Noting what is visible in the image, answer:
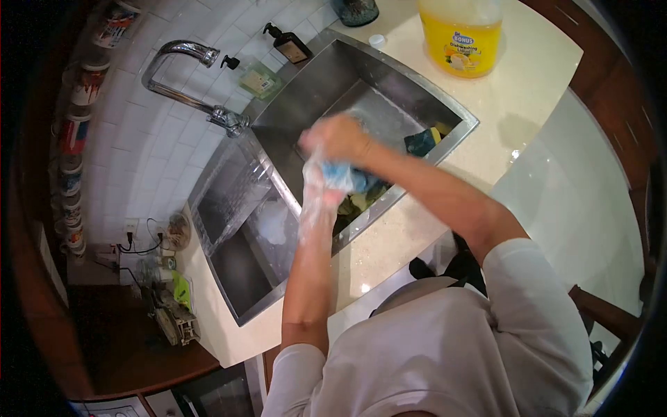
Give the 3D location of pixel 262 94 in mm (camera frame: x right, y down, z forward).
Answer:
(-215, -335, 531)

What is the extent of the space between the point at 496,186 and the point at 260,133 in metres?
0.831

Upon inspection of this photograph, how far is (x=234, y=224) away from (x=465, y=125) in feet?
1.970

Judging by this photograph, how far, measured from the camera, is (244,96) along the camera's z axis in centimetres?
54.7

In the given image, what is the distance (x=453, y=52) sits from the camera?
0.824 feet

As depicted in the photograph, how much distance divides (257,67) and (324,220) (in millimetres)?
436

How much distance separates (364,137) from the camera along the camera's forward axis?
330 millimetres

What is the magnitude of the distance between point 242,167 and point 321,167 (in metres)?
0.399

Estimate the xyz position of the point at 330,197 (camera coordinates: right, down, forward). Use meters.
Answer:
(-0.010, -0.020, 0.355)

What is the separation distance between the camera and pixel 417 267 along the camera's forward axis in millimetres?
1170

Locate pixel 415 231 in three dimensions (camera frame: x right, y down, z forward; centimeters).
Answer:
(13.7, 3.6, 35.3)

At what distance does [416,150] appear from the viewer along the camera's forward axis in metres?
0.506

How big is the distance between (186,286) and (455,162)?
96.0 centimetres

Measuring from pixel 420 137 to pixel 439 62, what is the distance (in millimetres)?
207

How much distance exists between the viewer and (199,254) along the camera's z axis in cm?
62.8

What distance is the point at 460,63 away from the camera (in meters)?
0.271

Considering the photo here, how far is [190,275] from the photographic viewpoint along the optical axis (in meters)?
0.661

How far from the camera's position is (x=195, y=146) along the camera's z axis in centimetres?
56.3
